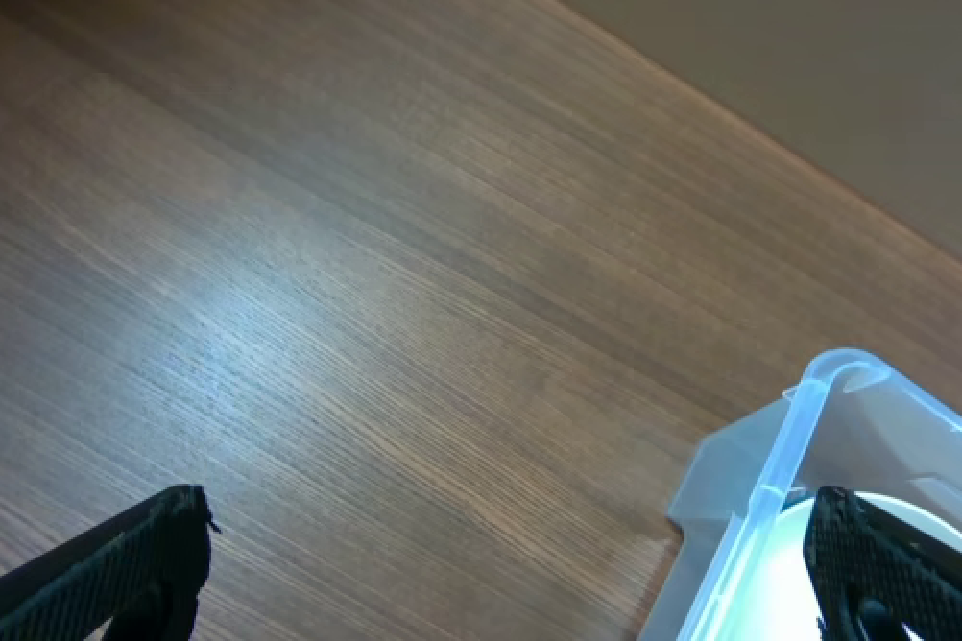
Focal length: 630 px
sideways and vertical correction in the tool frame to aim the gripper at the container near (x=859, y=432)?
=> right: 18.4 cm; down: 13.8 cm
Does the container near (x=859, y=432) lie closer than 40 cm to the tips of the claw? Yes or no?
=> yes
